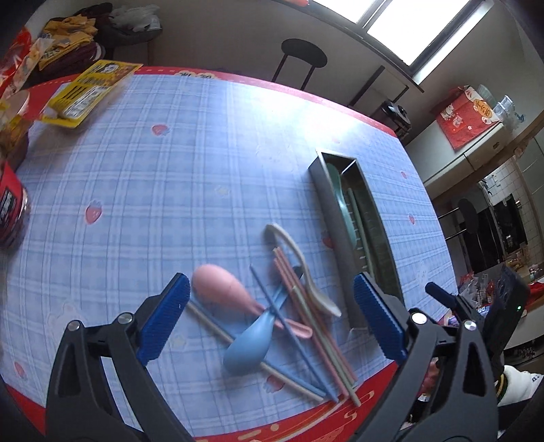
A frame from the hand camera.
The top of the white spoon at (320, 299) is 3 centimetres above the work surface.
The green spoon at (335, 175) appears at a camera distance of 34 centimetres.
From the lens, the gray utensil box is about 32 centimetres away.
